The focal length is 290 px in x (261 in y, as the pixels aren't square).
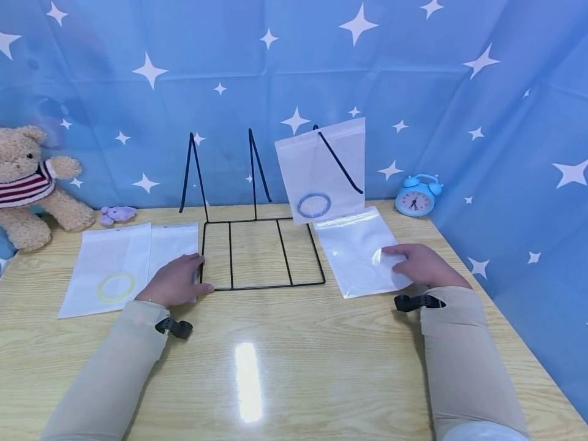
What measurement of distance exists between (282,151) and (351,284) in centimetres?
33.2

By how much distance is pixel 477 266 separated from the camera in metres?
0.700

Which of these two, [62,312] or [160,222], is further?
[160,222]

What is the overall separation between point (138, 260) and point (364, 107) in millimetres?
609

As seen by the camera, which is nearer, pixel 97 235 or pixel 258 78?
pixel 258 78

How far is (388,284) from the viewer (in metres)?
0.624

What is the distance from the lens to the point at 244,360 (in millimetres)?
476

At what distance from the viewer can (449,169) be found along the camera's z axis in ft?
2.437

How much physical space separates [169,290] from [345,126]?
0.432 meters

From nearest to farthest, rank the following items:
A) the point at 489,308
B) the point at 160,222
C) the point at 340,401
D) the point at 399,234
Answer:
the point at 340,401
the point at 489,308
the point at 160,222
the point at 399,234

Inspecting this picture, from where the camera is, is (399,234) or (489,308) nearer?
(489,308)

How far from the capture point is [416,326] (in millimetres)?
564

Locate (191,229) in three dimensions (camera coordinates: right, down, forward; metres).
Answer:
(-0.249, 0.024, 0.673)

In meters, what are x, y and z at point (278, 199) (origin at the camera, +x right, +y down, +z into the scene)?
(-0.044, -0.062, 0.776)

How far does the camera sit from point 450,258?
0.700m

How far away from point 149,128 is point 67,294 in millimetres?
409

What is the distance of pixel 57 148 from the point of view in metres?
0.561

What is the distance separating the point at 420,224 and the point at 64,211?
2.850 ft

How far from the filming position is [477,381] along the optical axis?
0.434 metres

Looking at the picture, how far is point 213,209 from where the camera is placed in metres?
0.753

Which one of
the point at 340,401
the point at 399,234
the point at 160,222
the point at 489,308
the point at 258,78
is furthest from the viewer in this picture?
the point at 399,234

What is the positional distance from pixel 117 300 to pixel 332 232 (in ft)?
1.611

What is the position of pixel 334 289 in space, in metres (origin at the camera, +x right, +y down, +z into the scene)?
(0.080, 0.155, 0.609)
